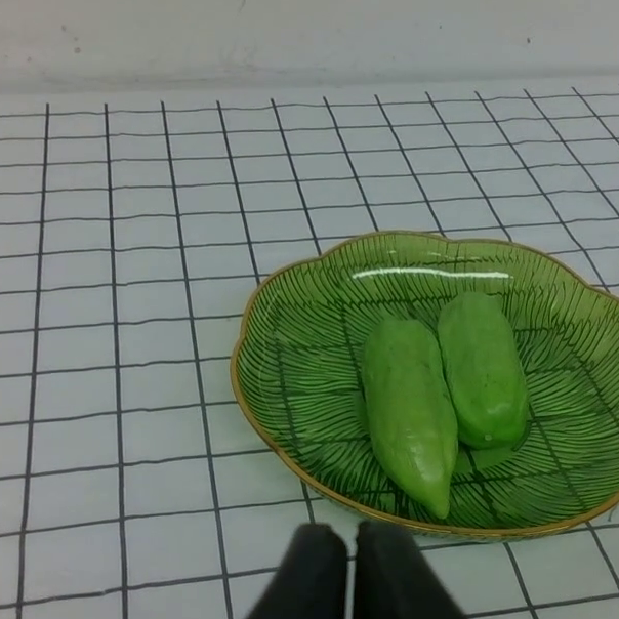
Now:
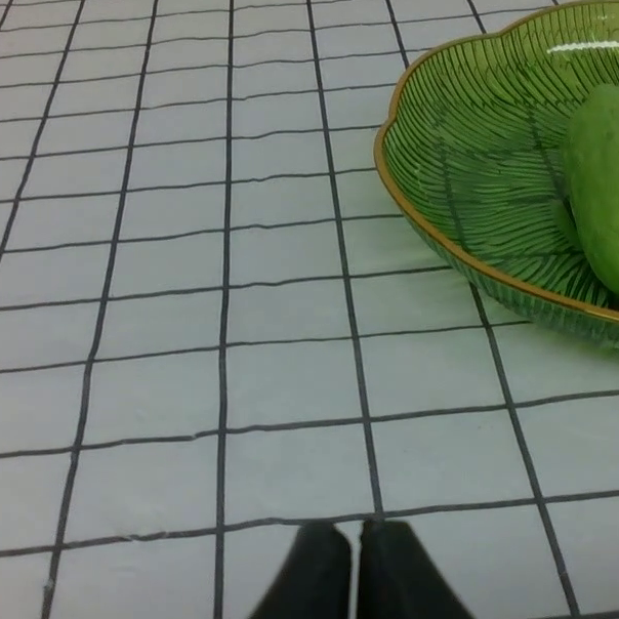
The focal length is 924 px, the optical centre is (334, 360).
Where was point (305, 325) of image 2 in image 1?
[181, 499]
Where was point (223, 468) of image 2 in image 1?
[127, 617]
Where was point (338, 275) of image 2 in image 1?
[204, 454]
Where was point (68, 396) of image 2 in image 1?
[8, 560]
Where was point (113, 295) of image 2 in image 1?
[34, 472]
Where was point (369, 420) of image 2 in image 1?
[227, 576]
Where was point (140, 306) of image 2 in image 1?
[57, 482]
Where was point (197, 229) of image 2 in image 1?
[95, 410]
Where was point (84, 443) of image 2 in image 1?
[24, 599]
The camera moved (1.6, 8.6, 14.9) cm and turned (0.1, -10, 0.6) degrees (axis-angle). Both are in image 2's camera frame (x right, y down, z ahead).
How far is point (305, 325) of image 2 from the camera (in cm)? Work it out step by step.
In image 1: (181, 499)
Lens distortion: small
Corrected for the turn = (181, 499) rotated by (-0.1, 10, -0.6) degrees = (345, 500)
Shift in y = 500 − 325 = 175 px
Pixels from centre = 500 − 360 = 140 px
Depth = (focal length × move down − pixels from centre × move ahead) ÷ shift = (924 × 8.6 − 140 × 14.9) ÷ 175 = (7946.4 − 2086) ÷ 175 = 5860.4 ÷ 175 = 33.5 cm
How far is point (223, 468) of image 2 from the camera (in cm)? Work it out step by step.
In image 1: (127, 617)
Lens distortion: small
Corrected for the turn = (127, 617) rotated by (-0.1, 10, -0.6) degrees = (294, 614)
Shift in y = 614 − 468 = 146 px
Pixels from centre = 614 − 360 = 254 px
Depth = (focal length × move down − pixels from centre × move ahead) ÷ shift = (924 × 8.6 − 254 × 14.9) ÷ 146 = (7946.4 − 3784.6) ÷ 146 = 4161.8 ÷ 146 = 28.5 cm
